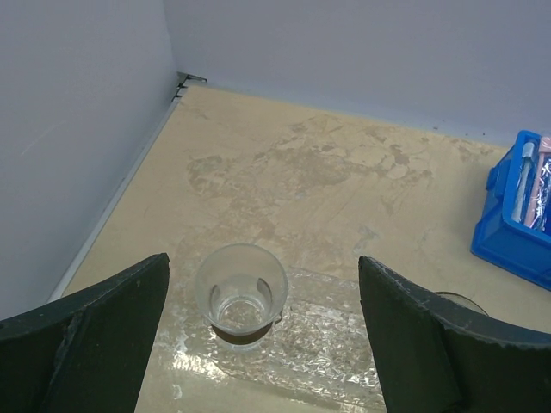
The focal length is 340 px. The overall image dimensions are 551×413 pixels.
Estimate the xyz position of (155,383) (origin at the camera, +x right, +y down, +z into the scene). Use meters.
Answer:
(-0.130, 0.181, 0.344)

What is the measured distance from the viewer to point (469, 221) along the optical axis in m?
0.497

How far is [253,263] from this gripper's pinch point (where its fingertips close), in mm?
184

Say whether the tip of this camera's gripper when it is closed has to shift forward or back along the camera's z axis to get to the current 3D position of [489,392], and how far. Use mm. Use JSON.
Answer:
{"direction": "back", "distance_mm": 90}

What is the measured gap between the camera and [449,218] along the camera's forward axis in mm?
498

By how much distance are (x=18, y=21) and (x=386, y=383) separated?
0.415 m

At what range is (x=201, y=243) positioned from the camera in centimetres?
44.1

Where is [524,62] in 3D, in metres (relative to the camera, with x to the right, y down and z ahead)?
(0.379, -0.228, 0.516)

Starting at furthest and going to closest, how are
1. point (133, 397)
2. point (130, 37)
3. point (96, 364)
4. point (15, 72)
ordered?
1. point (130, 37)
2. point (15, 72)
3. point (133, 397)
4. point (96, 364)

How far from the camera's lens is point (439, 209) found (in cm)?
50.6

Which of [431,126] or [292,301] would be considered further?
[431,126]

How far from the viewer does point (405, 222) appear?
48.7 cm

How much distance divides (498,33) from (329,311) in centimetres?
47.5

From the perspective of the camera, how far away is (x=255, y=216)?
1.547 ft

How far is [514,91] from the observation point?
55.5 cm

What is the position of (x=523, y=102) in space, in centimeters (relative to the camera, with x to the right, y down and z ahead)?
(41.5, -18.2, 56.6)

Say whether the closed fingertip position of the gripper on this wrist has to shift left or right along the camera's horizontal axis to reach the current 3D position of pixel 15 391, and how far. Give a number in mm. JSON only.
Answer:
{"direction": "left", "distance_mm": 41}

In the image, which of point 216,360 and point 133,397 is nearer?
point 133,397

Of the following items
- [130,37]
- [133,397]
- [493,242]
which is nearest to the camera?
[133,397]

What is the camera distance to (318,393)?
0.350m

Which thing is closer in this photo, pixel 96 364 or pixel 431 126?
pixel 96 364

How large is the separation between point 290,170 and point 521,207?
1.094 ft

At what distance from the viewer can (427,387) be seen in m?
0.081

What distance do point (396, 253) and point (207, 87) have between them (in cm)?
46.5

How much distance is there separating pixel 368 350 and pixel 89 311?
1.164 ft

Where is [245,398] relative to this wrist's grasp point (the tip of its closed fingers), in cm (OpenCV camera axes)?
(-2.8, 17.1, 19.5)

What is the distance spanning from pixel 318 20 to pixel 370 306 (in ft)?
1.718
